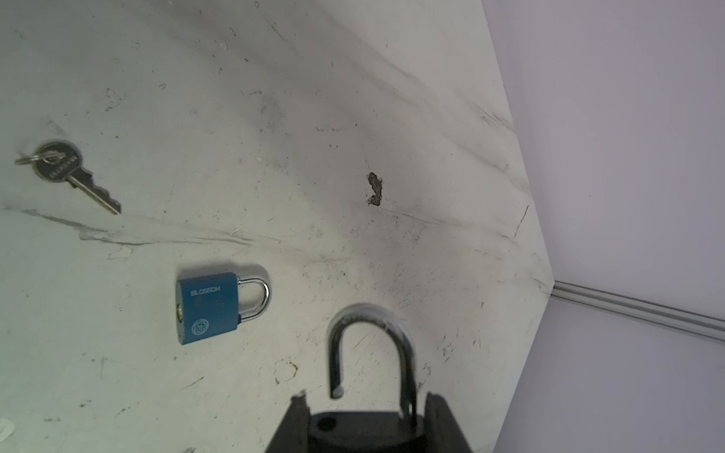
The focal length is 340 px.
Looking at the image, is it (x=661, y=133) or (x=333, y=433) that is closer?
(x=333, y=433)

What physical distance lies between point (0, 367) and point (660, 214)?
74.1 centimetres

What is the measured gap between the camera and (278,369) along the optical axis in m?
0.28

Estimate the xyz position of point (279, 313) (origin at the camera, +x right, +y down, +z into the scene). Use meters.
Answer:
(-0.066, 0.064, 0.272)

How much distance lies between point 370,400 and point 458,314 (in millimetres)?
178

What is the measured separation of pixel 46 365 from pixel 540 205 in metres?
0.70

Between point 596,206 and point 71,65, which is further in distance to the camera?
point 596,206

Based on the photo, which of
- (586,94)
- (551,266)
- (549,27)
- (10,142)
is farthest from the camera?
(551,266)

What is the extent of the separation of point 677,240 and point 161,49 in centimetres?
72.9

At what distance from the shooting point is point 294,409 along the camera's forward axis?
8.8 cm

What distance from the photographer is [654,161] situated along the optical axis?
18.47 inches

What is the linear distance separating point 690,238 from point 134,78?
736 millimetres

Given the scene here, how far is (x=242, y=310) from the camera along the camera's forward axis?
0.819 feet

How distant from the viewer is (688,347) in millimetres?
637

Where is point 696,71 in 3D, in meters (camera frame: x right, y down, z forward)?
(0.370, -0.160, 0.368)

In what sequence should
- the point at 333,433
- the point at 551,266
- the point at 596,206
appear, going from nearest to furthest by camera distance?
the point at 333,433 → the point at 596,206 → the point at 551,266

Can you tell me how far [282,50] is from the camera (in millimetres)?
245

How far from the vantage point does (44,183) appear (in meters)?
0.17

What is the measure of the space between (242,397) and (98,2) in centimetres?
24.5

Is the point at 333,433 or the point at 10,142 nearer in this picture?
the point at 333,433

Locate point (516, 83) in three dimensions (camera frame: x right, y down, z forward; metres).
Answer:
(0.224, -0.195, 0.492)

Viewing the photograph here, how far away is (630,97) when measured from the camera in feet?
1.39

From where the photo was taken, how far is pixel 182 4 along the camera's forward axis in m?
0.20
